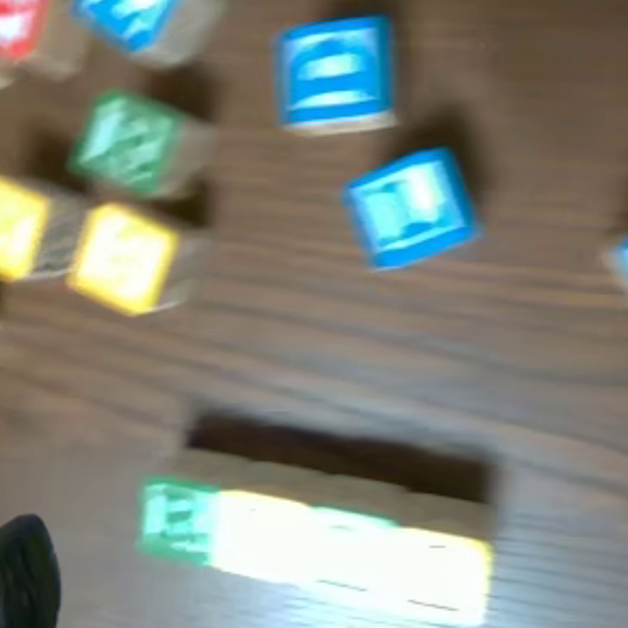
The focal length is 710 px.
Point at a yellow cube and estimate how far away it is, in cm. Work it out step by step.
Location: (260, 520)
Opposite edges: (218, 529), (303, 544)
Size in pixels = √((303 − 218)² + (544 − 529)²) = 86 px
Physical size ≈ 3.1 cm
Distance = focal length × physical size ÷ size in pixels = 710 × 3.1 ÷ 86 = 25.6 cm
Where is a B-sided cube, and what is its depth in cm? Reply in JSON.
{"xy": [150, 1], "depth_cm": 23.1}
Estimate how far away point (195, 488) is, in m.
0.25
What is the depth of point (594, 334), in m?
0.24
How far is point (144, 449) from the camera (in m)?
0.28
